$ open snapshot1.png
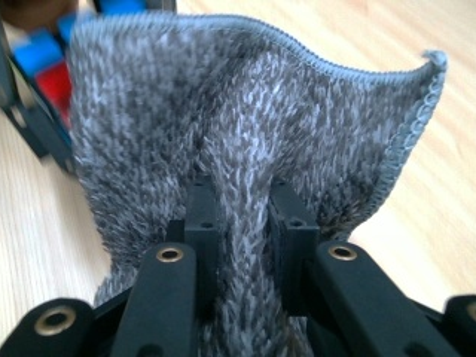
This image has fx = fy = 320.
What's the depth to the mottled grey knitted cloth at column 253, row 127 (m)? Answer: Approximately 0.096 meters
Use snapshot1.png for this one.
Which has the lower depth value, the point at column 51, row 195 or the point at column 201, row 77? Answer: The point at column 201, row 77
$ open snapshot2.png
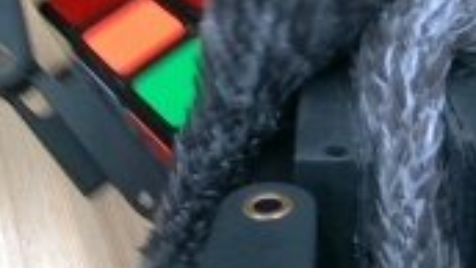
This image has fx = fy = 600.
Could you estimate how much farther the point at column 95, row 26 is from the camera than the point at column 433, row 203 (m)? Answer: Approximately 0.047 meters
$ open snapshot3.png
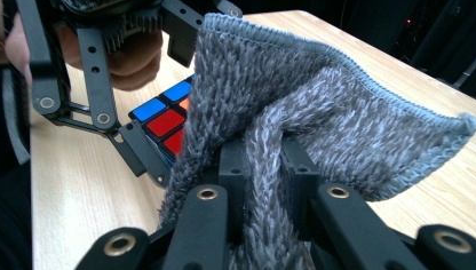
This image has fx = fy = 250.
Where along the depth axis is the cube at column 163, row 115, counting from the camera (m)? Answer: Approximately 0.123 meters
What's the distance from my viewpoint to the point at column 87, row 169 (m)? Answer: Approximately 0.231 meters
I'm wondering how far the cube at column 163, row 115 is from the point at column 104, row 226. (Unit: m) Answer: Approximately 0.130 meters
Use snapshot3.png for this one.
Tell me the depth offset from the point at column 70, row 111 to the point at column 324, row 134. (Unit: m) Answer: Approximately -0.023 meters
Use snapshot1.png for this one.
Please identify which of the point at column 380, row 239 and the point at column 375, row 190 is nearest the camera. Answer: The point at column 375, row 190
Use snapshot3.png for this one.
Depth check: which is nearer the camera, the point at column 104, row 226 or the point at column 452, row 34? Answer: The point at column 104, row 226
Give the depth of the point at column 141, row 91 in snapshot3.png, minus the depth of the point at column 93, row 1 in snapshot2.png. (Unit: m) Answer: 0.200 meters
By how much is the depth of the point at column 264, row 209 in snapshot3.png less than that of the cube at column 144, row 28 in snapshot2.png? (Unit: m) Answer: 0.047 meters
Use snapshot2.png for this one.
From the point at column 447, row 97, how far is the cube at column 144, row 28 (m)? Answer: Approximately 0.065 meters
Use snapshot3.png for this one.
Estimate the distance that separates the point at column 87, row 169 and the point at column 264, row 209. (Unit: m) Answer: Approximately 0.216 meters
